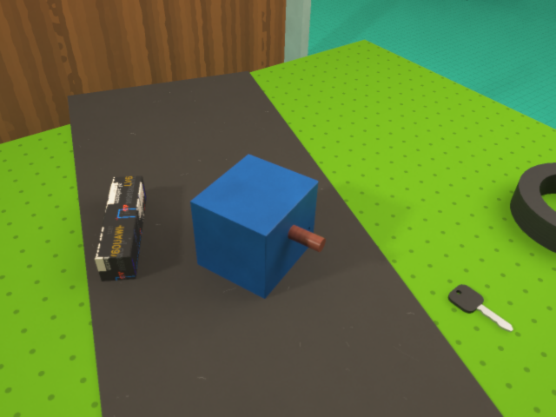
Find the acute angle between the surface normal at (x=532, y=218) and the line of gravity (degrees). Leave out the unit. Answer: 90
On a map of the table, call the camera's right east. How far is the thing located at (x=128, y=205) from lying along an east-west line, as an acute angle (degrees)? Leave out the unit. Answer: 83
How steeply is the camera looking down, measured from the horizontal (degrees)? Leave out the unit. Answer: 40
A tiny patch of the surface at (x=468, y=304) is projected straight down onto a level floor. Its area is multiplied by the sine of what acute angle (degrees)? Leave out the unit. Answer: 89
